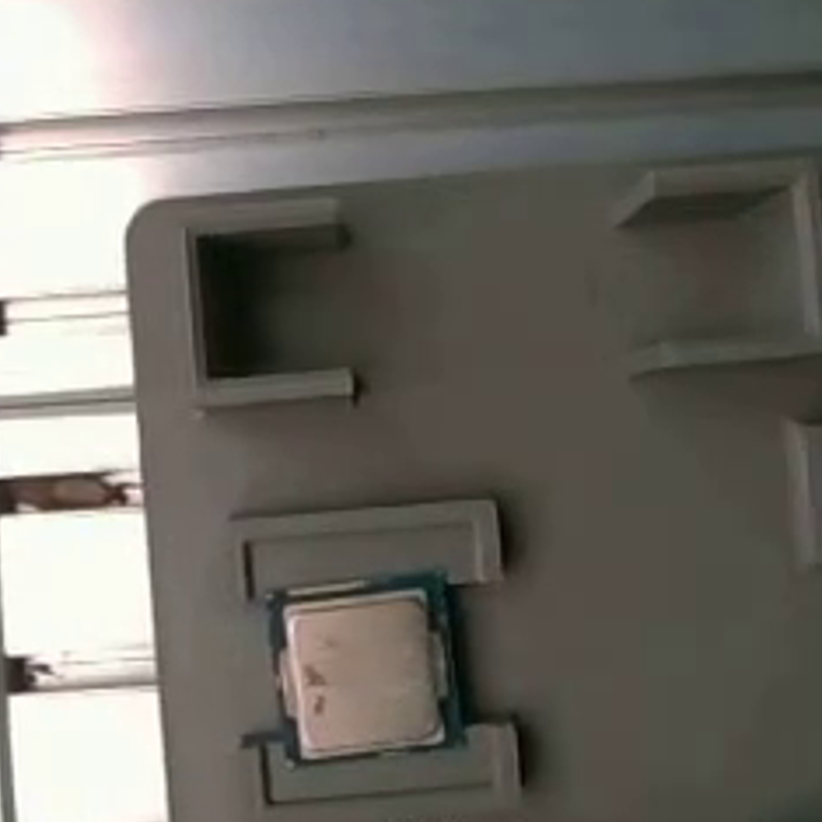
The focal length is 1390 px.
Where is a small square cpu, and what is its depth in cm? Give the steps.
Position in the image: (365, 652)
Edges: (279, 678), (453, 657)
Size in the image = sqrt((453 - 279)^2 + (678 - 657)^2) = 175 px
Real size ≈ 3.7 cm
Depth = focal length * real size / size in the image = 1390 * 3.7 / 175 = 29.4 cm
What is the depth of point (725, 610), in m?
0.30
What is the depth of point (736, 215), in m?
0.30
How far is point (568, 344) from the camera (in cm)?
30.5
